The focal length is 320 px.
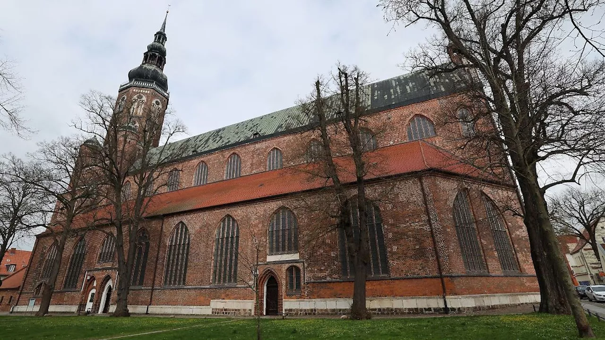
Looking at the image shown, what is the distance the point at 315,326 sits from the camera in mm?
9969

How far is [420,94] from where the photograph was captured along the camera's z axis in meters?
19.9

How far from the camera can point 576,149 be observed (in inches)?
294

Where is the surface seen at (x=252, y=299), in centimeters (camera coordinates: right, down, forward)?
(-245, 628, 1574)

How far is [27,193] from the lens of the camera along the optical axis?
19.6 metres

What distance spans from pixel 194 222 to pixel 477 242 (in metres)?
14.7

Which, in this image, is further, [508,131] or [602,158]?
[508,131]

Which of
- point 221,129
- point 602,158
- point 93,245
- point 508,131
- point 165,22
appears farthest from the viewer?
point 165,22

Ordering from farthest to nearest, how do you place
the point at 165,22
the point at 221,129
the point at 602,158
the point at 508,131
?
the point at 165,22 → the point at 221,129 → the point at 508,131 → the point at 602,158

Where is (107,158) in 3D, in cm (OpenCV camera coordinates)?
(-1177, -67, 1956)

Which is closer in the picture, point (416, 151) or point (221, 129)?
point (416, 151)

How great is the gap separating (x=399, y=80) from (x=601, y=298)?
18.4 m

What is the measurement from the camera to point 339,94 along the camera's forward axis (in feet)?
48.1

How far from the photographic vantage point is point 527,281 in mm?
14453

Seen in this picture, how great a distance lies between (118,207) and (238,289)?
27.4 ft

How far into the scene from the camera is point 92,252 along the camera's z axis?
22.6 meters

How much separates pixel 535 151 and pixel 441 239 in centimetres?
473

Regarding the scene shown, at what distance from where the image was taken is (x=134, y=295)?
1897 cm

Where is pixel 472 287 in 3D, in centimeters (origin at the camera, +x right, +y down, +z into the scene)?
(655, 451, 1245)

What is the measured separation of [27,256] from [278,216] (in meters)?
49.7

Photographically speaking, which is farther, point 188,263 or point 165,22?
point 165,22

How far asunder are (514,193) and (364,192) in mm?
9385

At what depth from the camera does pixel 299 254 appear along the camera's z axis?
51.3 feet
